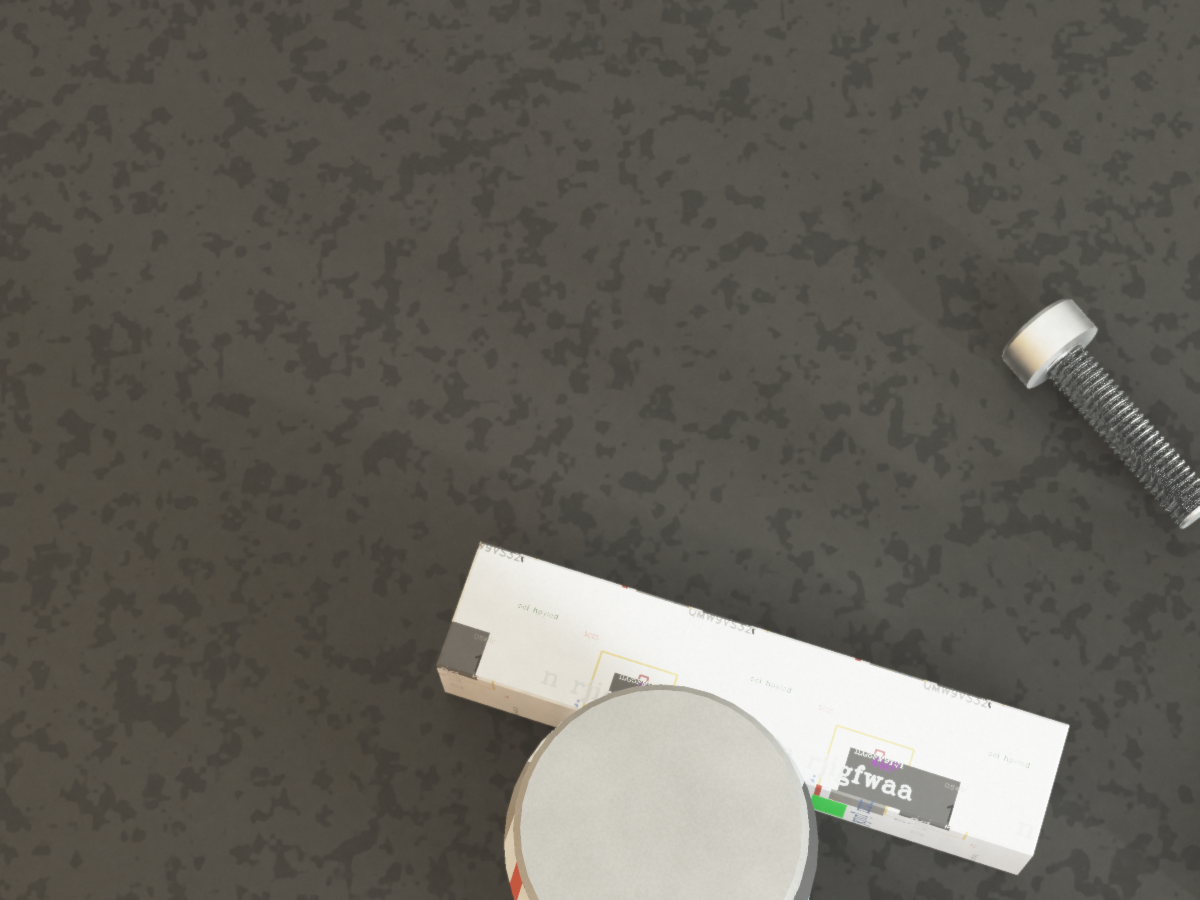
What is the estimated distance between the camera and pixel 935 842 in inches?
32.41

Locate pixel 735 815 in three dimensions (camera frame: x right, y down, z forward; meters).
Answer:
(0.036, 0.097, 0.689)

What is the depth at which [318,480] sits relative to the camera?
2.878ft

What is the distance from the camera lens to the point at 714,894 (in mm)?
683

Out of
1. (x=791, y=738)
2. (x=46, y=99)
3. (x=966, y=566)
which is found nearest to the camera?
(x=791, y=738)

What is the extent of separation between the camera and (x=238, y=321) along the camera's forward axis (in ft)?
2.94

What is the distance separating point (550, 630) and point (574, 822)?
5.40 inches

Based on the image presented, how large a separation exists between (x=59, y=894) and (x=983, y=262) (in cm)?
37.5

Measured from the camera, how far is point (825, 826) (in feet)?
2.74

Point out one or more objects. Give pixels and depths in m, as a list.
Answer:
- bolt [1101,403]: 0.858 m

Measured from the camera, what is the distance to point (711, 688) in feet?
2.67

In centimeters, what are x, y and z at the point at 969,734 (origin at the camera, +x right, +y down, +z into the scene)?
(11.5, 8.8, 80.6)

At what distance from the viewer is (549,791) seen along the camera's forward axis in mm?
692

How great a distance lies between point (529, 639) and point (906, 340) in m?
0.17

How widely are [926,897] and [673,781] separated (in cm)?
16.9

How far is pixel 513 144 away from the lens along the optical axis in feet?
3.00

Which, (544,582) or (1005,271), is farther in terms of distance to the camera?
(1005,271)

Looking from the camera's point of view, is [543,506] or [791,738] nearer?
[791,738]
